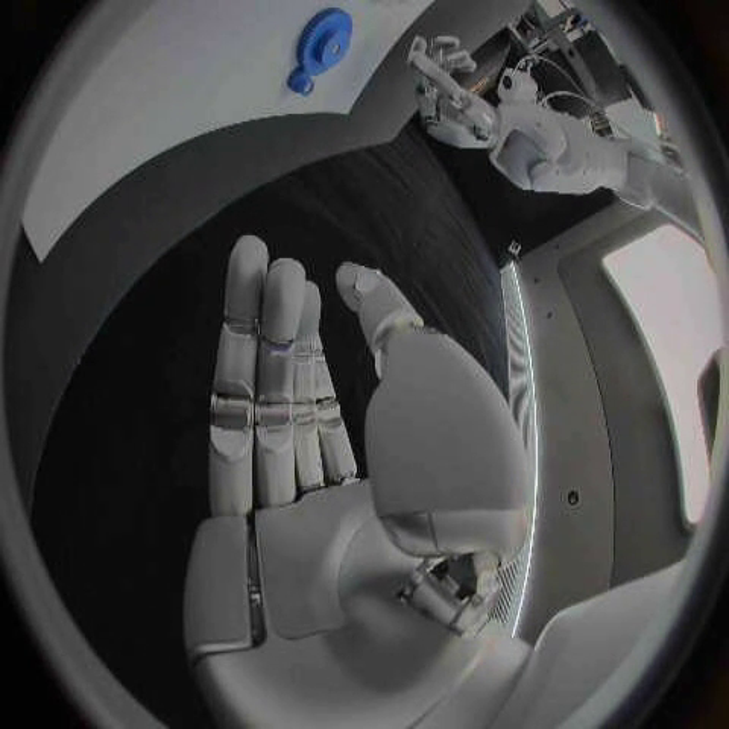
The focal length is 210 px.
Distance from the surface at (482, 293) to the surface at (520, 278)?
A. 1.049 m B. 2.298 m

A.

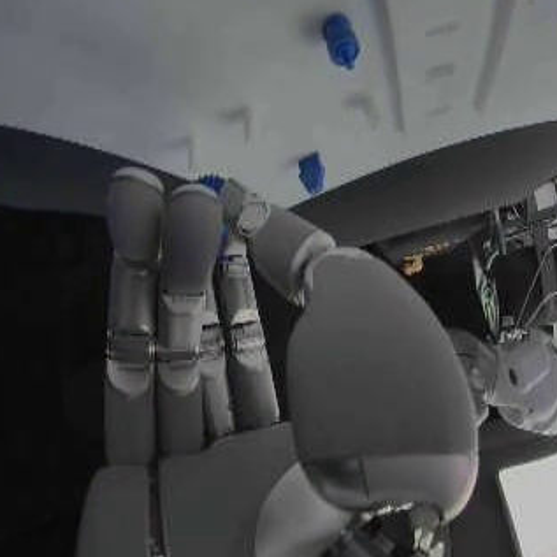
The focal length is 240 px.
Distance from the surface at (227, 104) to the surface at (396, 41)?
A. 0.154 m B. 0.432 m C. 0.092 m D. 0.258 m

C.

